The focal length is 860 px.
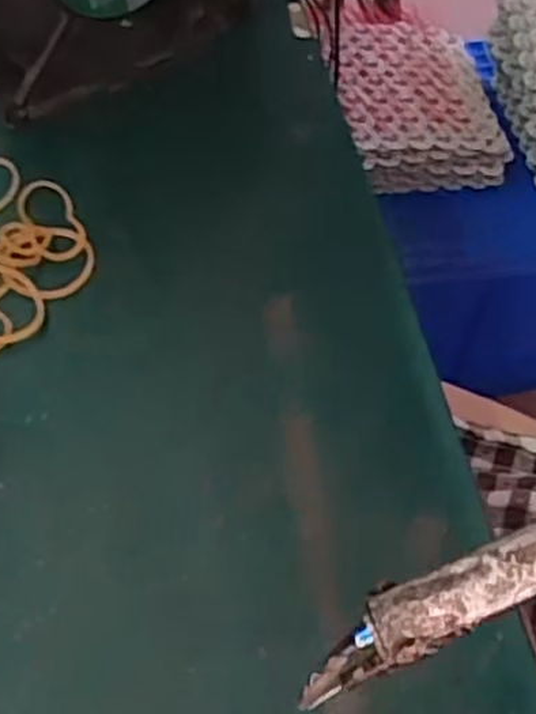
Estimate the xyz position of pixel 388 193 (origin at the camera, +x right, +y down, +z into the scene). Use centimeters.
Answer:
(13.7, -18.7, 96.8)

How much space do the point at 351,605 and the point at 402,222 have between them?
0.755 meters

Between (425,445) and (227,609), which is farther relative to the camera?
(425,445)

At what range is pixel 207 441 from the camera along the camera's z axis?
0.261 m

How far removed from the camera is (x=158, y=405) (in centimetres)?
26.8

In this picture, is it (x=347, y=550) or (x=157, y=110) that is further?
(x=157, y=110)

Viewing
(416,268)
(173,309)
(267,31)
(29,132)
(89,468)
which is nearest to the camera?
(89,468)

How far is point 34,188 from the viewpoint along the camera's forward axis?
1.027 ft

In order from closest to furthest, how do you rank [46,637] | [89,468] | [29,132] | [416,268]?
[46,637] → [89,468] → [29,132] → [416,268]

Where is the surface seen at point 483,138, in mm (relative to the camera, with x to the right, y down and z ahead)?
(244, -248, 956)

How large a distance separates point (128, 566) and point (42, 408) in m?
0.058

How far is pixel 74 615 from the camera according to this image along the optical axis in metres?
0.231

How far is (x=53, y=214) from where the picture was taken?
306 millimetres

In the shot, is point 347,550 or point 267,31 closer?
point 347,550

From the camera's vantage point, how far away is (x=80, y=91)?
0.345m

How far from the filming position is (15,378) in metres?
0.270

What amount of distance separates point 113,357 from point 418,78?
827mm

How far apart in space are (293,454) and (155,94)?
175 millimetres

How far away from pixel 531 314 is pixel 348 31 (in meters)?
0.403

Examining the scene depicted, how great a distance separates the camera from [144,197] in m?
0.318

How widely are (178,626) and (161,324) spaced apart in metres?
0.100

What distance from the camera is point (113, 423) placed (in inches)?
10.37

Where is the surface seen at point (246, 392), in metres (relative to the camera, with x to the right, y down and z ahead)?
(-0.007, 0.011, 0.271)
